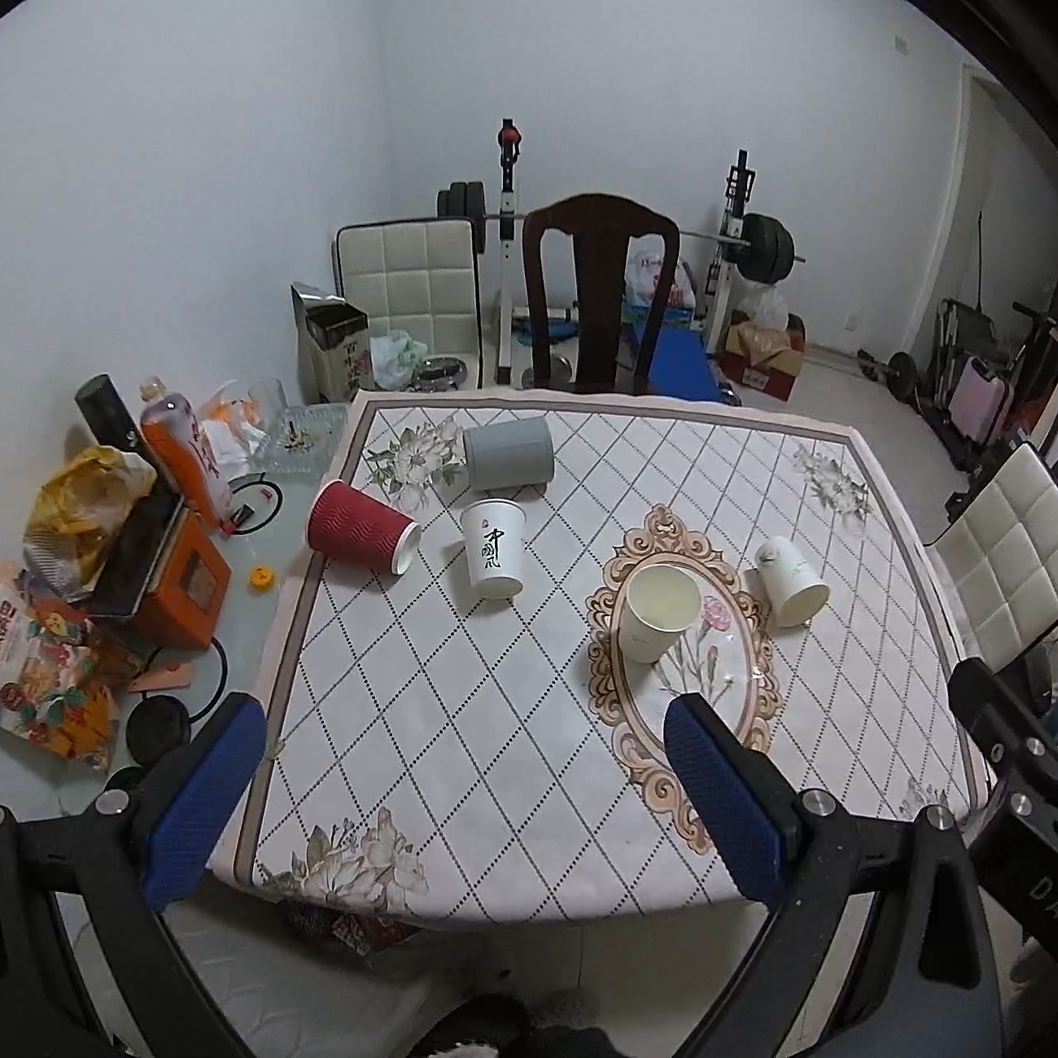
1. Would the white paper cup at [491, 523] be narrow enough for fingers opened to 5 inches?
yes
2. Would a finger opening of 2 inches be too small for the grey cup at [505, 453]?
yes
3. Express, in the camera's frame, the shift needed to bring the grey cup at [505, 453] to the location of the white paper cup at [491, 523]: left/right, up/down, forward/back. (in inches)
0.8 inches to the left, 3.4 inches down and 2.4 inches back
